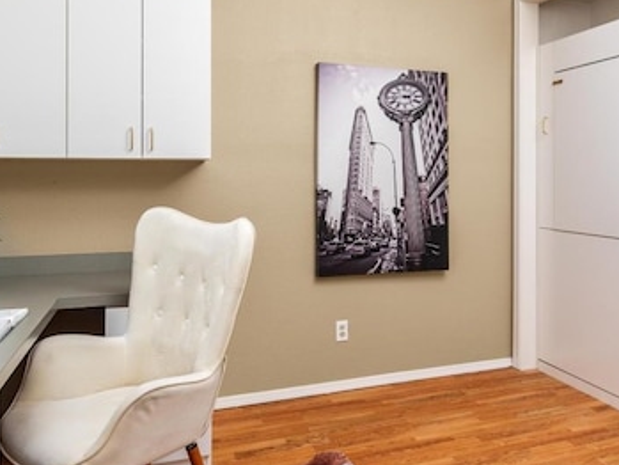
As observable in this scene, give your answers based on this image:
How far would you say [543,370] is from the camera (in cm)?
348

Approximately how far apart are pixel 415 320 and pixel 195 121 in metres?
1.71

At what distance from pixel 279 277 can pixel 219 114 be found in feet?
3.02

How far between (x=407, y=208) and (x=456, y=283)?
59 centimetres

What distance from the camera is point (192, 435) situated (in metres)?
1.88

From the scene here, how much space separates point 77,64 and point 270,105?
0.96 metres

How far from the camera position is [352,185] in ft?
10.4

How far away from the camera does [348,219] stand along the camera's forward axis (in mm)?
3184

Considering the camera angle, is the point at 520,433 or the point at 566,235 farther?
the point at 566,235

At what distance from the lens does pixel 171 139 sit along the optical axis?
2.63 metres

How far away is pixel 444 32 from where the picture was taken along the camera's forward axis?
329 cm

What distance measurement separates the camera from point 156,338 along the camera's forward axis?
2.19 metres

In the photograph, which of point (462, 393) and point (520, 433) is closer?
point (520, 433)

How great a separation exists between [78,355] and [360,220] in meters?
1.60

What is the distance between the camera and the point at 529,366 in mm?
3519

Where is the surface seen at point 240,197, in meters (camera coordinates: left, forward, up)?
(0.35, 3.07, 0.19)

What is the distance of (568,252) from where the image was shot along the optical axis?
3.22 m

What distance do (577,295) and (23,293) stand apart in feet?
8.99

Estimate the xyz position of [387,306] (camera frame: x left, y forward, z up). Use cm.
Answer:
(-47, 334, -42)

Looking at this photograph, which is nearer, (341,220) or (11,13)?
(11,13)

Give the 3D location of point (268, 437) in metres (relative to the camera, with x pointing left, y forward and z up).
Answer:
(0.17, 2.77, -0.94)
